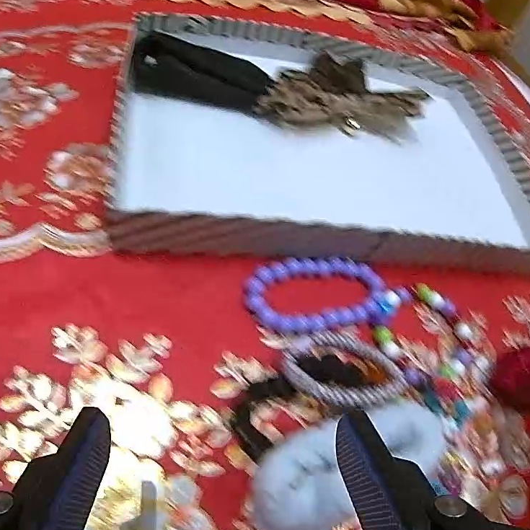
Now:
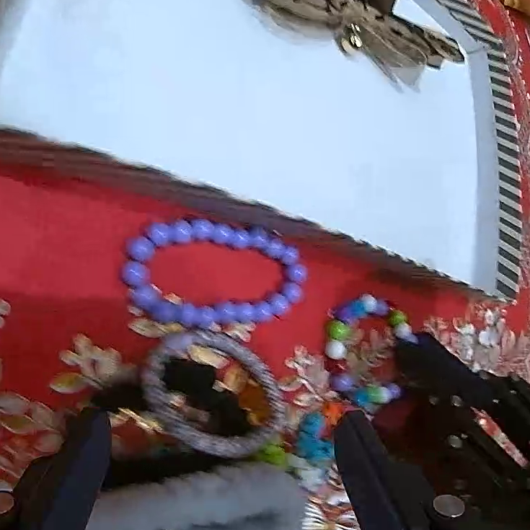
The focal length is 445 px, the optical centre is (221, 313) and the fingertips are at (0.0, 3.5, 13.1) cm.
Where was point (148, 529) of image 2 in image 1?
[309, 461]
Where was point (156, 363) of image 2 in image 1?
[288, 357]
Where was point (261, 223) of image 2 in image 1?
[333, 251]
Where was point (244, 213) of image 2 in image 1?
[315, 242]
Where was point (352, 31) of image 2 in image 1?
[347, 117]
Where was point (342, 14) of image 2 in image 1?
[334, 108]
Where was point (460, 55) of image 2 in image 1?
[427, 97]
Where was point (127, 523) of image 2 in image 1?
[291, 453]
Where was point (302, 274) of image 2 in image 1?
[380, 283]
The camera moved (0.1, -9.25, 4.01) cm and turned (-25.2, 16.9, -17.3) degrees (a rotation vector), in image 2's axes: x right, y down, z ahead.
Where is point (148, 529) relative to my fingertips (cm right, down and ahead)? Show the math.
In image 1: (309, 461)
Lens distortion: large, but it mostly cancels out here
Corrected for the turn = (309, 461) rotated by (25.2, -16.9, 17.3) degrees = (159, 260)
Parallax in y = 260 − 529 = -269 px
Pixels from centre = 260 − 313 = -53 px
Depth = (focal length × move down − pixels from centre × move ahead) / parallax = (445 × (-9.25) − (-53) × 4.01) / (-269) = (-4116.25 − (-212.53)) / (-269) = -3903.72 / (-269) = 14.5 cm
Right of the camera ≈ -2.6 cm
Down from the camera ≈ 7.8 cm
From the fingertips = (right, down, depth) − fingertips = (-2.6, 7.8, 14.5) − (0.0, 3.5, 13.1) = (-2.6, 4.3, 1.4) cm
Between the fingers? no
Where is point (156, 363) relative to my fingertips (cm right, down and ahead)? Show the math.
In image 1: (288, 357)
Lens distortion: small
Corrected for the turn = (288, 357) rotated by (25.2, -16.9, 17.3) degrees = (170, 155)
Parallax in y = 155 − 363 = -208 px
Pixels from centre = 155 − 313 = -158 px
Depth = (focal length × move down − pixels from centre × move ahead) / parallax = (445 × (-9.25) − (-158) × 4.01) / (-208) = (-4116.25 − (-633.58)) / (-208) = -3482.67 / (-208) = 16.7 cm
Right of the camera = (x − centre x) × depth / focal length = (156 − 221) × 16.7 / 445 = -2.4 cm
Down from the camera = (y − centre y) × depth / focal length = (363 − 313) × 16.7 / 445 = 1.9 cm
From the fingertips = (right, down, depth) − fingertips = (-2.4, 1.9, 16.7) − (0.0, 3.5, 13.1) = (-2.4, -1.6, 3.6) cm
Between the fingers? no
